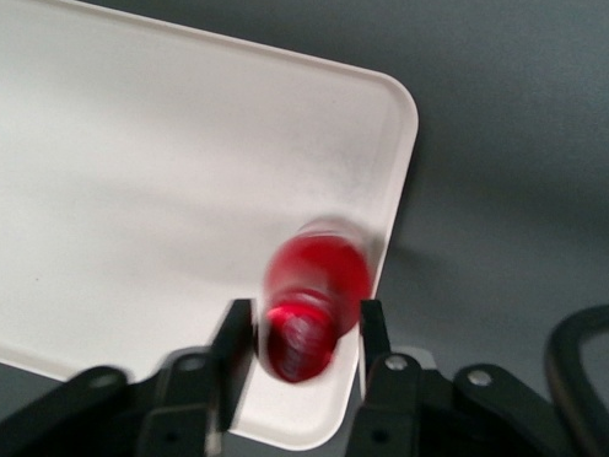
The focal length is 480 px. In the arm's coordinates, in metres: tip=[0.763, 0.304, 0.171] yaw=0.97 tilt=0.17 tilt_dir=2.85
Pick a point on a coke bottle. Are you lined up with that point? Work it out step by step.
Coke bottle: at (317, 297)
Where the gripper would land: (298, 325)
Error right in the picture ~ 0.006 m
Error up in the picture ~ 0.010 m
Picture right, in the arm's axes = (cos(yaw), sin(yaw)) = (cos(0.97), sin(0.97)) = (0.565, 0.825)
Picture up, in the arm's axes = (-sin(yaw), cos(yaw)) = (-0.825, 0.565)
Move = error right * picture right + error up * picture up = 0.006 * (0.565, 0.825) + 0.010 * (-0.825, 0.565) = (-0.005, 0.011) m
Goal = tip + move = (0.763, 0.304) + (-0.005, 0.011) = (0.758, 0.315) m
Distance to move = sqrt((-0.005)**2 + 0.011**2) = 0.012 m
Lined up (within 0.02 m)? 0.012 < 0.02, so yes
